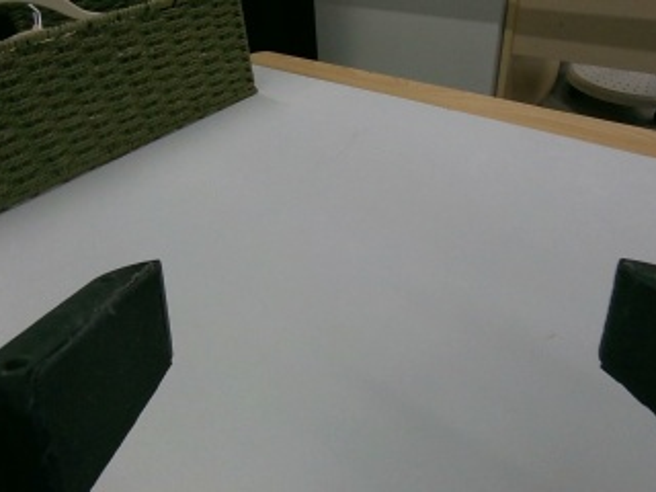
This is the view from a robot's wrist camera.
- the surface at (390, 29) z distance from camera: 151.8 cm
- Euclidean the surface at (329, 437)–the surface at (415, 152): 26.6 cm
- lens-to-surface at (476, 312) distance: 24.8 cm
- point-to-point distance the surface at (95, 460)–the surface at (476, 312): 21.5 cm
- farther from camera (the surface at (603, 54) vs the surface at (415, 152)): The surface at (603, 54)
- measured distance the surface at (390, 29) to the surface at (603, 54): 66.8 cm
